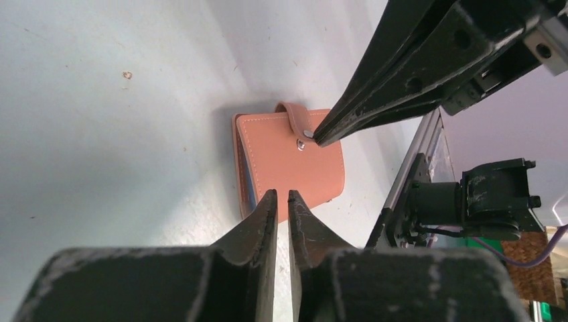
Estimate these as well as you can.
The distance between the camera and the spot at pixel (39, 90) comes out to 0.116 m.
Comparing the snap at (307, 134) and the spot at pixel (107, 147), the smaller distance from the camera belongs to the spot at pixel (107, 147).
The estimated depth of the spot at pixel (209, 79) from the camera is 0.180 m.
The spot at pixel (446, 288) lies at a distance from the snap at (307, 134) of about 0.180 m.
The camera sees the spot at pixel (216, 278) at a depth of 0.032 m.
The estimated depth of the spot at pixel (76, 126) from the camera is 0.124 m.
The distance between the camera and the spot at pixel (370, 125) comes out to 0.193 m.
